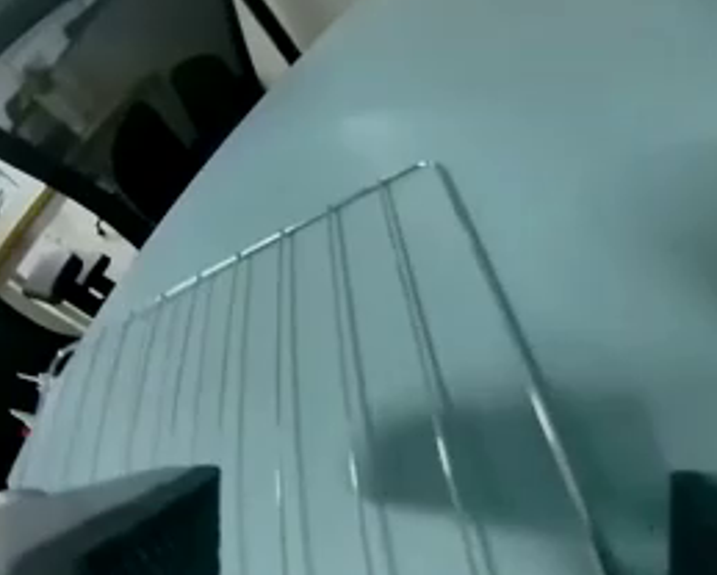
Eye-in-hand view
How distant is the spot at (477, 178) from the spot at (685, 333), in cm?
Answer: approximately 11.1 centimetres
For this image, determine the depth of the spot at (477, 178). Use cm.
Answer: approximately 18.0 centimetres
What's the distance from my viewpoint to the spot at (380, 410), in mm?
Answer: approximately 143 millimetres
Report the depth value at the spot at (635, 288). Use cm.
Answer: approximately 11.5 centimetres
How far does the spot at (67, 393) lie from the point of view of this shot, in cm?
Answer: approximately 27.7 centimetres
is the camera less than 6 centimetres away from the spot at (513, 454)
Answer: no
